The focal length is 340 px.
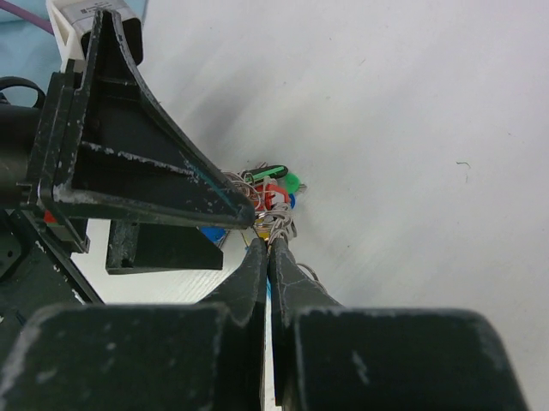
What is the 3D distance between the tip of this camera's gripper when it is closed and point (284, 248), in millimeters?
23

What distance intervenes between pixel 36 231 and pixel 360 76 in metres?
0.352

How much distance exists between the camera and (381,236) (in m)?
0.267

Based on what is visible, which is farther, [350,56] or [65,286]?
[65,286]

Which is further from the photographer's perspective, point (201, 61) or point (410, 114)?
point (201, 61)

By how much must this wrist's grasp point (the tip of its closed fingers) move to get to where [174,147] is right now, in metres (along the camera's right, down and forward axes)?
(-0.044, -0.044, 0.005)

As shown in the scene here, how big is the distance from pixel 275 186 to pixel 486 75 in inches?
7.76

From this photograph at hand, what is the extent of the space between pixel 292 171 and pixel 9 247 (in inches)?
11.45

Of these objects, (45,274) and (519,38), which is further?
(45,274)

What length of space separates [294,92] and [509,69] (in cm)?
17.4

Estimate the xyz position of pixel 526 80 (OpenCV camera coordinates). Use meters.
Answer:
(0.198, -0.100, 0.261)

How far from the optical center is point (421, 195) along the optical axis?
0.869 feet

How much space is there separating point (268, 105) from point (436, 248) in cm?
18.8

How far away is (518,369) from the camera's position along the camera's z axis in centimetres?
23.2

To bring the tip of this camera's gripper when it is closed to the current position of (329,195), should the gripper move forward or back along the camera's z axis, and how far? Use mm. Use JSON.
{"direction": "forward", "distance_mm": 132}

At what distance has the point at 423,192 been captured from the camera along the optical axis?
0.869 feet

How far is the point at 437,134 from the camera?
10.61 inches

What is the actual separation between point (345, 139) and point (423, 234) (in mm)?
100

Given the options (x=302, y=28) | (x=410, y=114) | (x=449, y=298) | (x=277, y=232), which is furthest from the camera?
(x=302, y=28)

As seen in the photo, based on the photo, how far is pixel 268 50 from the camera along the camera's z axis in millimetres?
316

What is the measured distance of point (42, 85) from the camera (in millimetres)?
337

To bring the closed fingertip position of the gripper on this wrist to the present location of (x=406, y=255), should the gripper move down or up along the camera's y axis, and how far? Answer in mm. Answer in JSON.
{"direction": "down", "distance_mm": 21}

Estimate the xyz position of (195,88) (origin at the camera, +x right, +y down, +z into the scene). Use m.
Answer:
(-0.078, -0.116, 0.327)

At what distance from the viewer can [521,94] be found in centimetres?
26.0

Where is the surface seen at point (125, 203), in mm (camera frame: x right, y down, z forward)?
(-57, -1, 129)

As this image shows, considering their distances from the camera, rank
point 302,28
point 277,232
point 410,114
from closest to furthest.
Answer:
point 277,232
point 410,114
point 302,28

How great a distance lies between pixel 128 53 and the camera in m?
0.149
